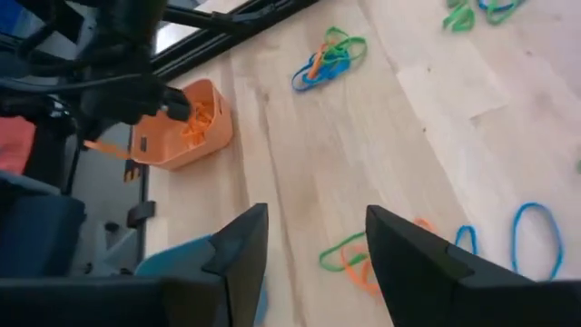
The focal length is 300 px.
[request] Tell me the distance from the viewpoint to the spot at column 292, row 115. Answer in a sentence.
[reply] The range from the camera to the spot at column 292, row 115 is 0.42 m.
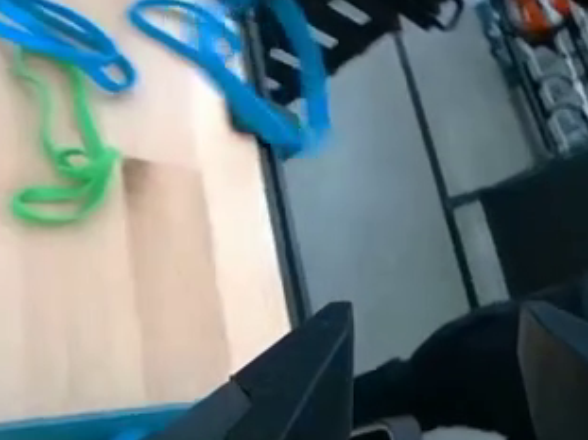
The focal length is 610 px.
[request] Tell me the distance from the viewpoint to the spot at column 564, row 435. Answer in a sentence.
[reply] The range from the camera to the spot at column 564, row 435 is 0.08 m.
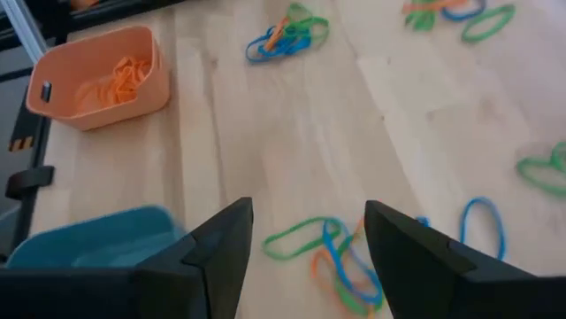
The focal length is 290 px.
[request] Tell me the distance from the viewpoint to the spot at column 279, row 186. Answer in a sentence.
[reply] The range from the camera to the spot at column 279, row 186 is 0.30 m.
